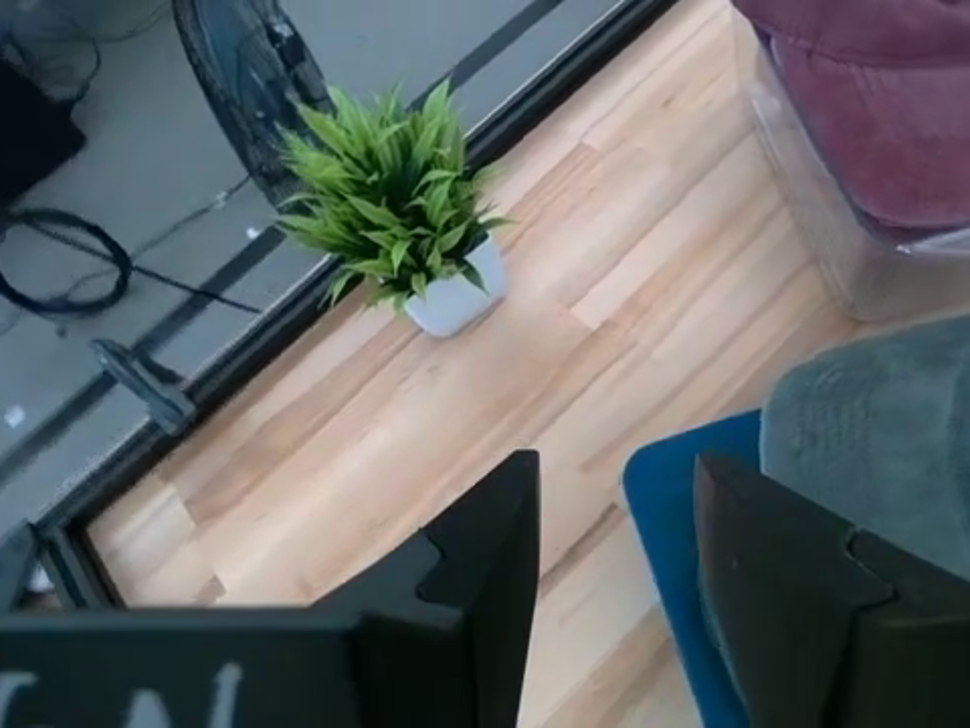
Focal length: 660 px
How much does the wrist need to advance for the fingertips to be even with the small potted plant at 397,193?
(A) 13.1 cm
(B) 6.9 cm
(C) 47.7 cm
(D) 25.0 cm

(D)

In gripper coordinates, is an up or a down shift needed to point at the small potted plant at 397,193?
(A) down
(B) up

(B)

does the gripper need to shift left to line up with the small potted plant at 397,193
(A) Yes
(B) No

(A)

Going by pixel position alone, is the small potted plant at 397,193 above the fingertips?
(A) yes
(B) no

(A)

